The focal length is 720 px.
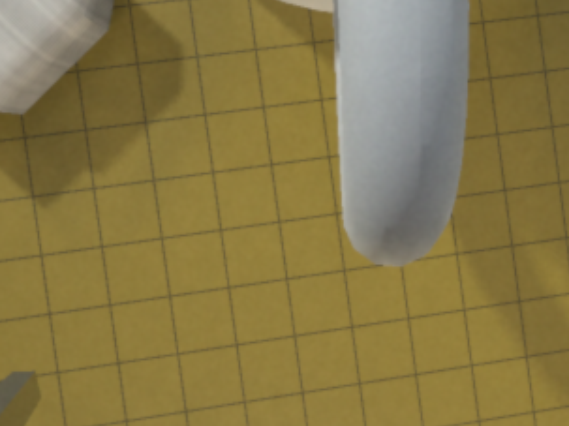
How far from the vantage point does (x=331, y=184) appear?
0.13 metres

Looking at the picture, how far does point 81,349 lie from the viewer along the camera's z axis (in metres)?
0.14

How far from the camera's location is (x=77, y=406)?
136 millimetres

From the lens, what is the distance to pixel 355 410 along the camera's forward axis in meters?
0.13

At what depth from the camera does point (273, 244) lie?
131 millimetres

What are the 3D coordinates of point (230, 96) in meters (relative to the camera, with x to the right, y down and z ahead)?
(-0.009, -0.021, 0.129)

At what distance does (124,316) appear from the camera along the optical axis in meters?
0.13

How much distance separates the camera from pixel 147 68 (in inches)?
5.09

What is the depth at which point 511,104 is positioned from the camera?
12.5cm

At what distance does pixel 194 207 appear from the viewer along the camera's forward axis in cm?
13.1
